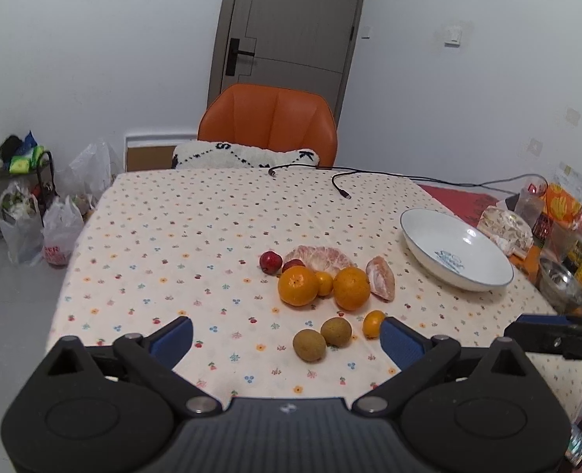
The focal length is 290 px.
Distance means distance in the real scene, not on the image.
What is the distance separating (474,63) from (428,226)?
0.97 metres

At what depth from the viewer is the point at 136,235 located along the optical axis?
1.092 ft

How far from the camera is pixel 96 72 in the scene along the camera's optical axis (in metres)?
1.16

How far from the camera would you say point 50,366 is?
0.194 feet

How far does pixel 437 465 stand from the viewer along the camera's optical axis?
0.04 meters

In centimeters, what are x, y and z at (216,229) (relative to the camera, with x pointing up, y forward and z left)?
(0.9, 37.6, 9.8)

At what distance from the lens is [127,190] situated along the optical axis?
1.419 ft

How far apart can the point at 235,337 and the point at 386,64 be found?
1648 mm

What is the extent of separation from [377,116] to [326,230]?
1.34 metres

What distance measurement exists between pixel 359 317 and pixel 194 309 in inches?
6.43

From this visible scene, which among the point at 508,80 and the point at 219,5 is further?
the point at 219,5

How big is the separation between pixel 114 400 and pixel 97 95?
70.31 inches

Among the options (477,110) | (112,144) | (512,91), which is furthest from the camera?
(112,144)

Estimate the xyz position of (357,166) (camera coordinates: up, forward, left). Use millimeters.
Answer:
(427, 1713, -406)

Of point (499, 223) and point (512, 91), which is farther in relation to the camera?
point (512, 91)

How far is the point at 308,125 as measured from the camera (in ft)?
3.12

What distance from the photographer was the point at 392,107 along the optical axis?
138.1 cm

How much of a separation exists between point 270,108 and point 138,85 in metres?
0.94

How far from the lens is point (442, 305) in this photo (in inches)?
12.52

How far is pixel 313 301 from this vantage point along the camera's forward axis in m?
0.29

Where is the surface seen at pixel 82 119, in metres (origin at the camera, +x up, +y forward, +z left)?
(0.692, 1.259, 1.191)

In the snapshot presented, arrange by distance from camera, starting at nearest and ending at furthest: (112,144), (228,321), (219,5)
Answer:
(228,321) < (219,5) < (112,144)
